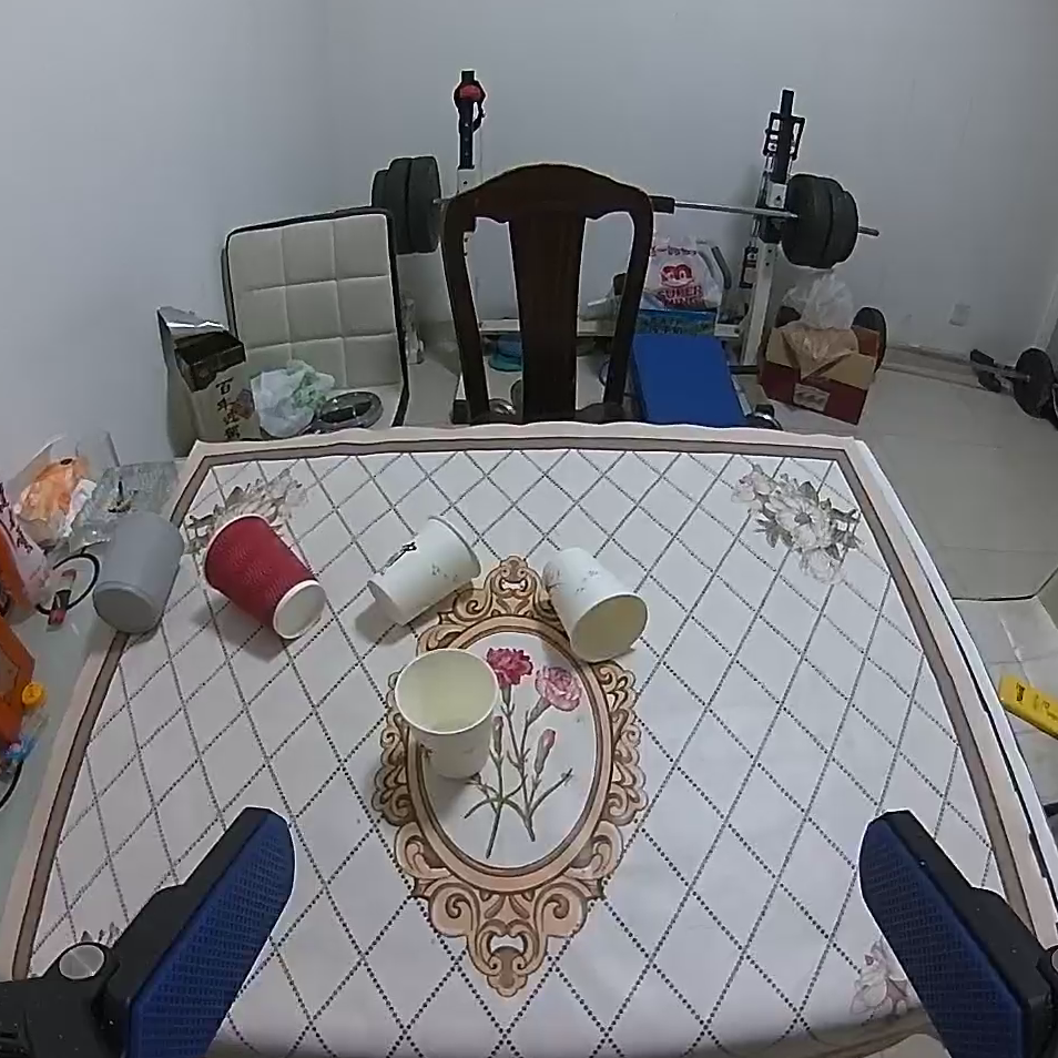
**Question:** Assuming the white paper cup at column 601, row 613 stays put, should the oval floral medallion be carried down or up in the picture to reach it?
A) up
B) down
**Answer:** A)

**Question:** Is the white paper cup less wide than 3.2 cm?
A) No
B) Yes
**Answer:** A)

